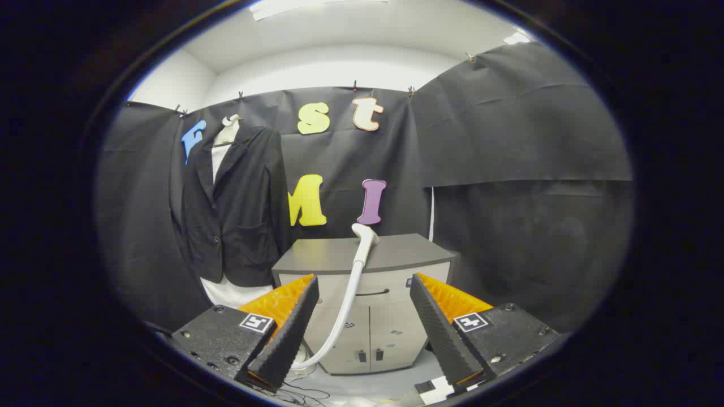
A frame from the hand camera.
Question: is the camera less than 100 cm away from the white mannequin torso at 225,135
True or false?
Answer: True

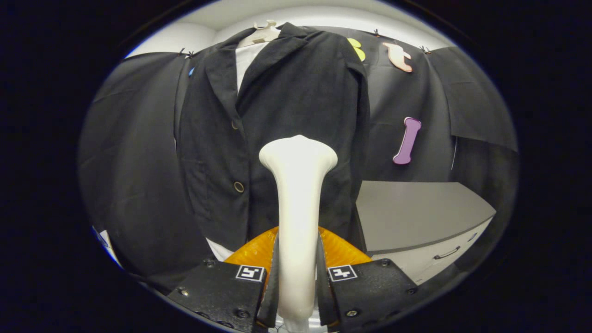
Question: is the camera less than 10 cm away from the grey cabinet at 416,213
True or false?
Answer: False

